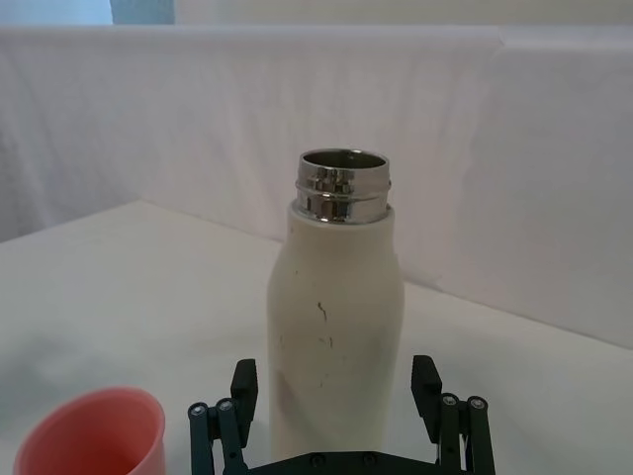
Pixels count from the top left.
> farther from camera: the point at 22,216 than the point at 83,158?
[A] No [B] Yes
B
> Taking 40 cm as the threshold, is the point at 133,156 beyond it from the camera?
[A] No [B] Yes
B
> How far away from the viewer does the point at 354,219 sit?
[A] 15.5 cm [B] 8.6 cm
A
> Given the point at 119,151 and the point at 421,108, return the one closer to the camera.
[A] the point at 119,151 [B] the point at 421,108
B
